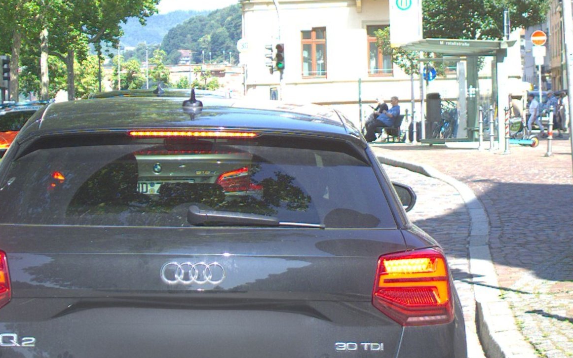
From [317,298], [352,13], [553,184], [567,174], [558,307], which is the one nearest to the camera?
[317,298]

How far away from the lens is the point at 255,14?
68.7 metres

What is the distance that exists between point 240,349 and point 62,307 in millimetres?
537

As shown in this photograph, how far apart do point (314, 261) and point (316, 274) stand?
86 mm

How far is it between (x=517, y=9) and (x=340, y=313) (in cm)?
3892

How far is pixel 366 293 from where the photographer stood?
4959 millimetres

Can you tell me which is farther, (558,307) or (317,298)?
(558,307)

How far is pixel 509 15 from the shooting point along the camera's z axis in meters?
43.5

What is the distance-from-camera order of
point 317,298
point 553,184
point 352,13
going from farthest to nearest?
1. point 352,13
2. point 553,184
3. point 317,298

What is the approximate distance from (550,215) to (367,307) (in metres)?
14.0

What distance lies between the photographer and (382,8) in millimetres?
68632

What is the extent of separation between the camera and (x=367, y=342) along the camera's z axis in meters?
4.94

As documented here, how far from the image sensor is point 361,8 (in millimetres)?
68734

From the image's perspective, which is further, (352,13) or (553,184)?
(352,13)

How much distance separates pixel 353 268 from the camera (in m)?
4.97

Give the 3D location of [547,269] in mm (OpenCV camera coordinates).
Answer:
(2109, 724, 13795)

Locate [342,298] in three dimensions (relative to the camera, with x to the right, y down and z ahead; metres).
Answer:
(0.16, 0.35, 4.92)

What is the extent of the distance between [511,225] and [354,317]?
13.1m

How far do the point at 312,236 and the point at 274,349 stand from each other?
37cm

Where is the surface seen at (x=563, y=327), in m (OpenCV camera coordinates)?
(1.58, 0.84, 9.74)

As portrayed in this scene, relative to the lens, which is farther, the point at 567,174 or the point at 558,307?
the point at 567,174

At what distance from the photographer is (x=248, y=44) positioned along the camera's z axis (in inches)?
2701

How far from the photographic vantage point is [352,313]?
505cm
